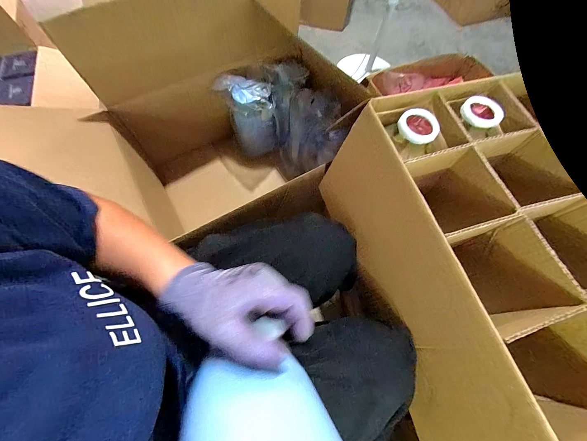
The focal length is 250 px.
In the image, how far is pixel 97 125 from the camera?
0.64 m

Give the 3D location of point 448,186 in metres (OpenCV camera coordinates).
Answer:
(0.274, -0.059, 0.447)

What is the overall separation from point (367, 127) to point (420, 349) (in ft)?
1.12

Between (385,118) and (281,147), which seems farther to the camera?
(281,147)

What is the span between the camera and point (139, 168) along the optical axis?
30.83 inches

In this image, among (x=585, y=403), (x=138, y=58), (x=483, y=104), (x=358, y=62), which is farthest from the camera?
(x=358, y=62)

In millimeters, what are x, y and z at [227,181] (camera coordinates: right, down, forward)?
(-240, -139, 909)

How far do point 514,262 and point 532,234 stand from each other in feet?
0.16

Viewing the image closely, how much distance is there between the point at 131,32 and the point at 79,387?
679 mm

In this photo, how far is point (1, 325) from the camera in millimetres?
149

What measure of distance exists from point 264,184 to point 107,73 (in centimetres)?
52.1

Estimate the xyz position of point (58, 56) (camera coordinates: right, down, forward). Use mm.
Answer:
(-1156, -806, 1239)

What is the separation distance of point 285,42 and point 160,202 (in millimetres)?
657

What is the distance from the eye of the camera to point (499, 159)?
43.6 centimetres

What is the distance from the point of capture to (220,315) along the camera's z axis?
0.744ft

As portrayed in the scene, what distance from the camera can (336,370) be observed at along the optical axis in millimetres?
334

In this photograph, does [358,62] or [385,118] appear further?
[358,62]

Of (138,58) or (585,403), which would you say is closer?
(585,403)

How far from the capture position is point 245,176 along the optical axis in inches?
36.41

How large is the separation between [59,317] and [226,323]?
0.381ft

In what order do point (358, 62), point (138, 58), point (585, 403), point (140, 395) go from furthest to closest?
point (358, 62)
point (138, 58)
point (585, 403)
point (140, 395)

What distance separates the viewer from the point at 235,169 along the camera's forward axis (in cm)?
91.6

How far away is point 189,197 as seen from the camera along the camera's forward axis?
0.91m
